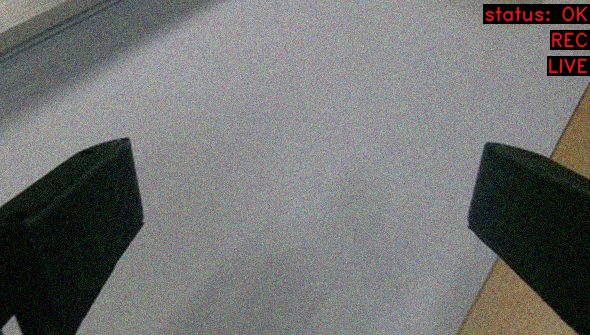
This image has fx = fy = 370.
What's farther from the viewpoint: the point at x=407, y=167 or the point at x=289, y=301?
The point at x=407, y=167
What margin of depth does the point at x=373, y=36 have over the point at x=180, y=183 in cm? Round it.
Approximately 6 centimetres
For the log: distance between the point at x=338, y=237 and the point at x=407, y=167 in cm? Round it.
Approximately 5 centimetres
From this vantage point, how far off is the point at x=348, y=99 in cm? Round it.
Approximately 19 centimetres
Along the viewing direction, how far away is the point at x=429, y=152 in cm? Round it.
Approximately 18 centimetres
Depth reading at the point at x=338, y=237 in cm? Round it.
Approximately 15 centimetres
